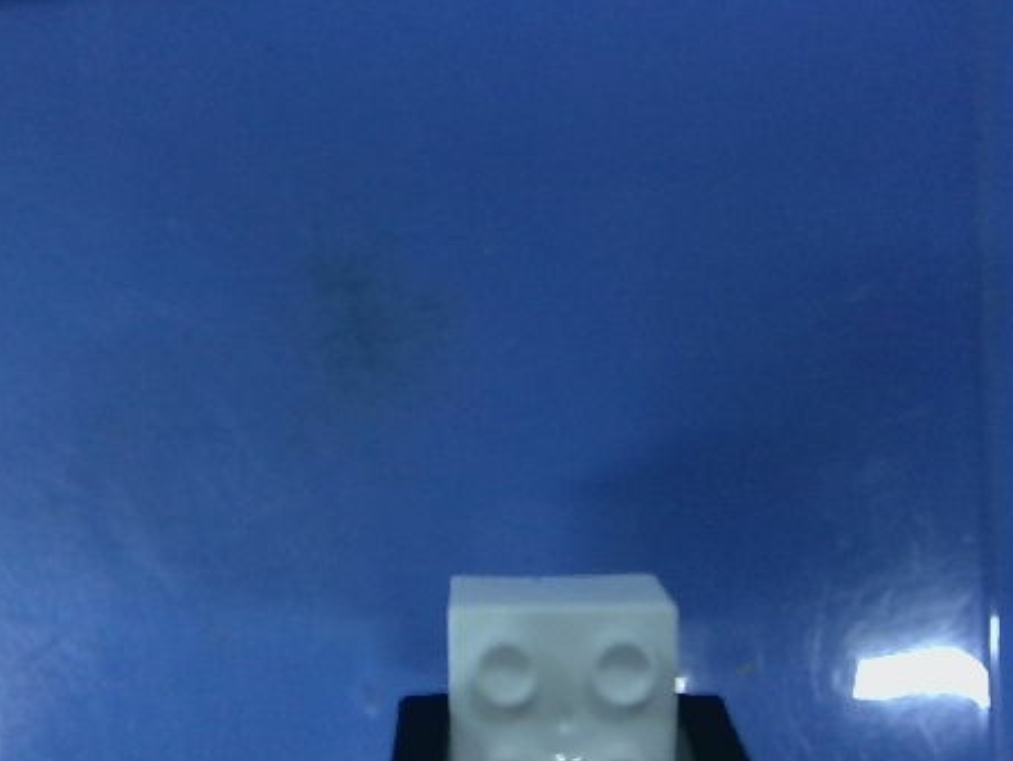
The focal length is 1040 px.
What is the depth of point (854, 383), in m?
0.18
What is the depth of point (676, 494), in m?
0.18
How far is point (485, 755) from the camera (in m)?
0.15
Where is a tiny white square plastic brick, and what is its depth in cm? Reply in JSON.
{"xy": [561, 663], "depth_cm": 14.8}
